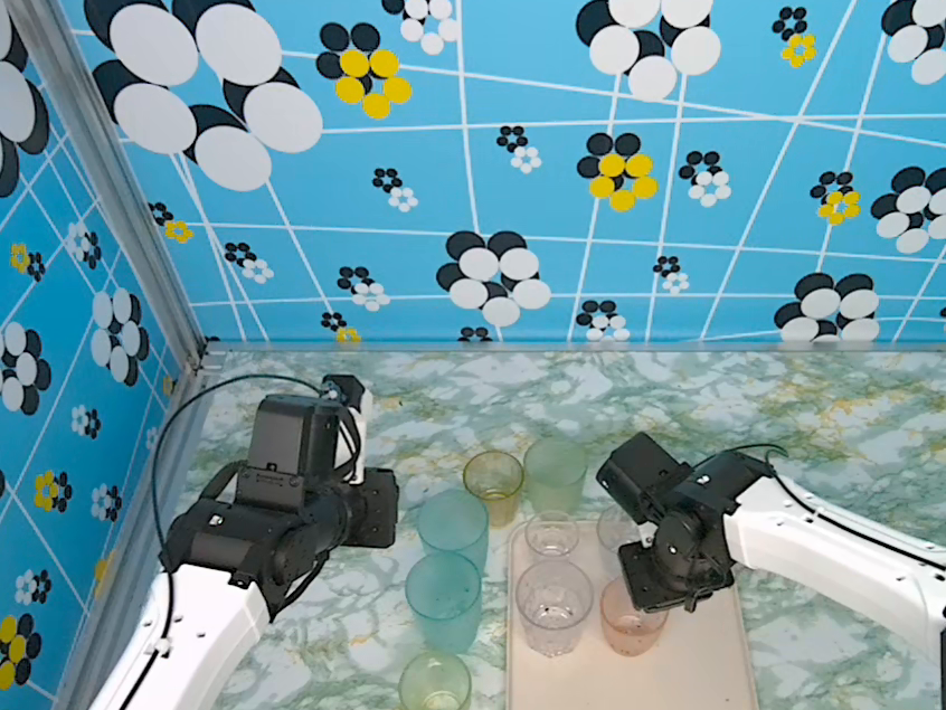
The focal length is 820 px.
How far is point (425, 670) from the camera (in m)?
0.841
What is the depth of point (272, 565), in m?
0.535
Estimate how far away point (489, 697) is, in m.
0.899
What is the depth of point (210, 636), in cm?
48.6
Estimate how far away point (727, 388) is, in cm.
118.4
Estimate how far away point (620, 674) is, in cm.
91.3
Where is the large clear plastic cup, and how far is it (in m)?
(552, 603), 0.950 m
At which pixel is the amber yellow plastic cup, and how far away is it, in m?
(495, 476), 1.034 m
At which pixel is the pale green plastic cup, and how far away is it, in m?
(433, 687), 0.897 m
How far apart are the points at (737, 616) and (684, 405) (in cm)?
33.0
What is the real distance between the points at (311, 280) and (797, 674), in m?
0.827
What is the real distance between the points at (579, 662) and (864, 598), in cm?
44.4
